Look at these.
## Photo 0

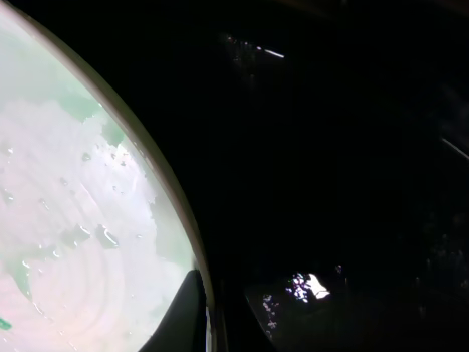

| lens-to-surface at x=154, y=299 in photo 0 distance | 10.8 centimetres. |
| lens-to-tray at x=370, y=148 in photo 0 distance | 7.6 centimetres. |
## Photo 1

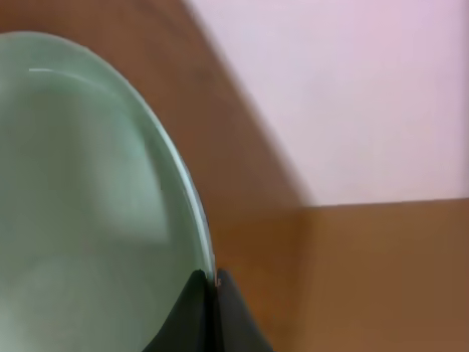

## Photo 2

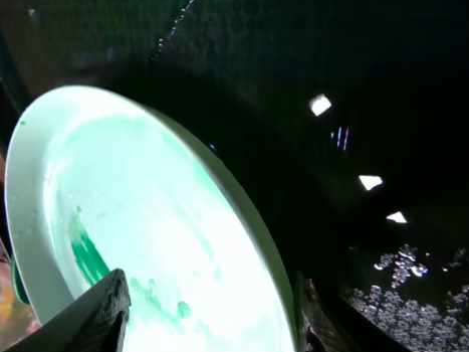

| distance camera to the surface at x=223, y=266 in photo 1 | 53.9 centimetres. |
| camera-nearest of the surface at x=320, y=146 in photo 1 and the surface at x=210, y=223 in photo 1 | The surface at x=210, y=223 in photo 1. |
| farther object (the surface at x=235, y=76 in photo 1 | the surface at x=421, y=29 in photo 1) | The surface at x=235, y=76 in photo 1. |
